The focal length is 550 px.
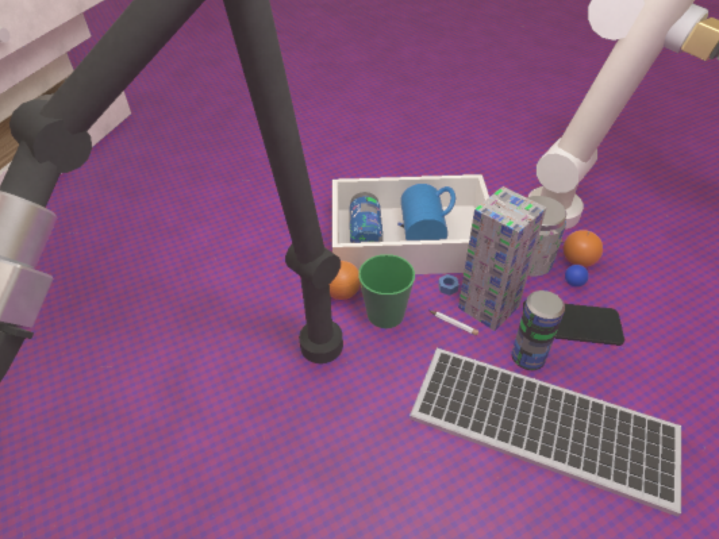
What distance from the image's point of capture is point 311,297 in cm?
78.8

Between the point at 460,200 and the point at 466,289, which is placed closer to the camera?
the point at 466,289

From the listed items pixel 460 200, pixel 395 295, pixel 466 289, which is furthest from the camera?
pixel 460 200

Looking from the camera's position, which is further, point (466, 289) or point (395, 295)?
point (466, 289)

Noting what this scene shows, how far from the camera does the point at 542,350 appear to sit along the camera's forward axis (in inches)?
32.42

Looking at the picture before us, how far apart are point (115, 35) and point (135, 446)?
0.562 m

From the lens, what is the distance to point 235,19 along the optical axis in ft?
1.591

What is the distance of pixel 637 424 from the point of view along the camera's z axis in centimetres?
77.8

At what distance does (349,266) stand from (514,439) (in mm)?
379

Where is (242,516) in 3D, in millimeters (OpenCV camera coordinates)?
(-150, 317, 716)

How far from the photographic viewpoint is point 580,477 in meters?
0.733

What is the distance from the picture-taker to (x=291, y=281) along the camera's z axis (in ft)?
3.311

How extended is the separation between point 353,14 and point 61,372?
5.103 feet

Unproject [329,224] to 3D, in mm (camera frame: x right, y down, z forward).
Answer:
(-61, -91, 1120)

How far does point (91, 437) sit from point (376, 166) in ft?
2.588

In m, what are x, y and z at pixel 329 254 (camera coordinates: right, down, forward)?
(-0.041, -0.020, 0.739)

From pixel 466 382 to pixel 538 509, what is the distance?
19.3 cm

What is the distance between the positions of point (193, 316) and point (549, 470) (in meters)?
0.609

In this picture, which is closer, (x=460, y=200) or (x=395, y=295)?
(x=395, y=295)

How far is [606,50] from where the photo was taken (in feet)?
5.506

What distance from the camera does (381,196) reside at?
1.127 m

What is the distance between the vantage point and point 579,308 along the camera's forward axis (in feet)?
3.089

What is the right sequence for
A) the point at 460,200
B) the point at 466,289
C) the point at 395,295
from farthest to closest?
the point at 460,200
the point at 466,289
the point at 395,295
